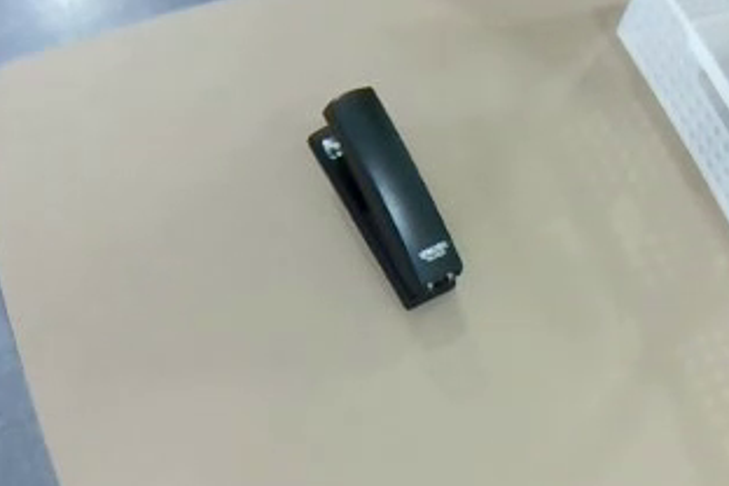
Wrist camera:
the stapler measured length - 4.7 inches
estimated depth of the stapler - 17.1 inches
